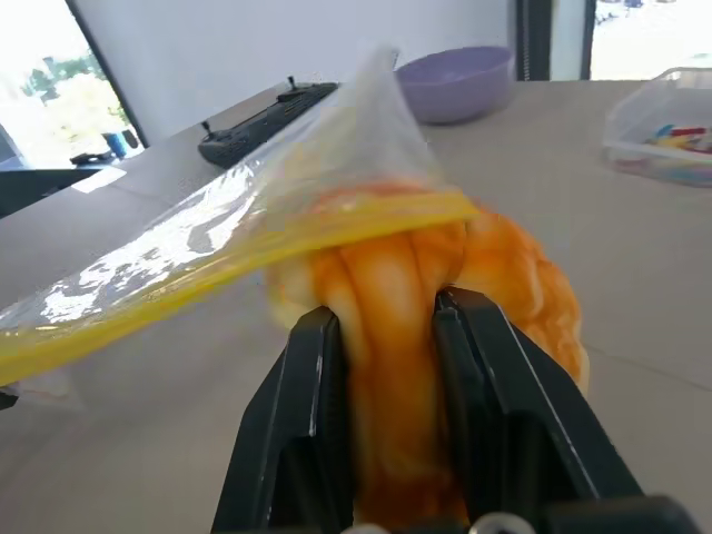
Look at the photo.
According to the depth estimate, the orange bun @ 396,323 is 7.6 cm from the camera.
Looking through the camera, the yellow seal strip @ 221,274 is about 9.3 cm away.
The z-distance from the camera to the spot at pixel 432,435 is 7.3 cm.
